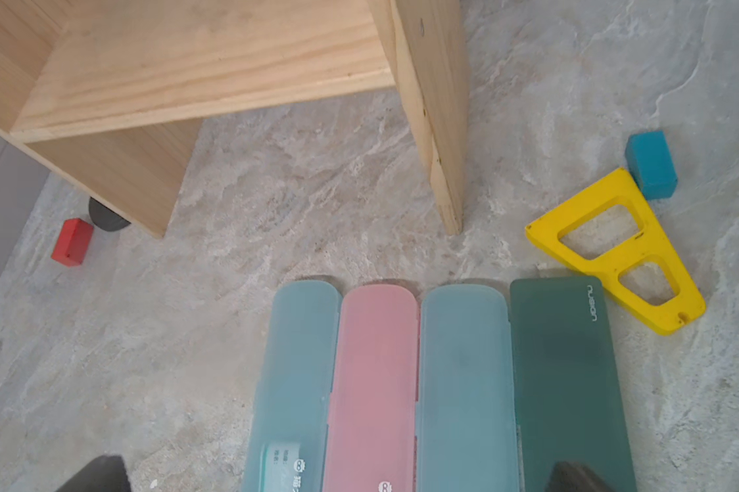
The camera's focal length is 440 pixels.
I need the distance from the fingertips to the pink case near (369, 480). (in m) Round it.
approximately 0.32 meters
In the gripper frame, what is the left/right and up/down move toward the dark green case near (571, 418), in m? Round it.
right 0.17 meters, down 0.18 meters
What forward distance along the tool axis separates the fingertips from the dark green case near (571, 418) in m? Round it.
approximately 0.17 meters
